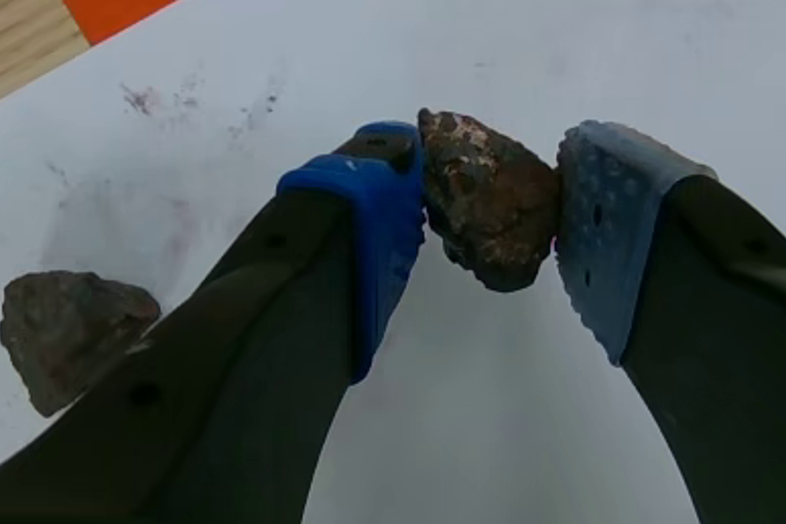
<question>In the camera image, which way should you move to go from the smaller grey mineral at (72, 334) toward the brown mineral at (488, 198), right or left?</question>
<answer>right</answer>
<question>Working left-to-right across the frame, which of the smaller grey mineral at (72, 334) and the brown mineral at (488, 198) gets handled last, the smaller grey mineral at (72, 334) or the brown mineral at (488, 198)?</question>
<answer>the brown mineral</answer>
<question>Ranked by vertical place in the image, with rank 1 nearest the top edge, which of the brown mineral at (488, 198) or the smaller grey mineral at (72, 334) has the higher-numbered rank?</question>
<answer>the smaller grey mineral</answer>
